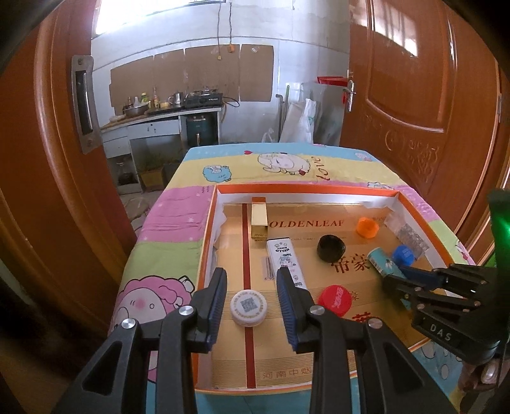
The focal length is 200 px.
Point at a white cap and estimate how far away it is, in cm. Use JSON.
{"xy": [249, 308], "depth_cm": 14.3}
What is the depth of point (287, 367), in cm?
11.7
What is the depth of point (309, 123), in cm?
129.9
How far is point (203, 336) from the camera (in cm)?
6.9
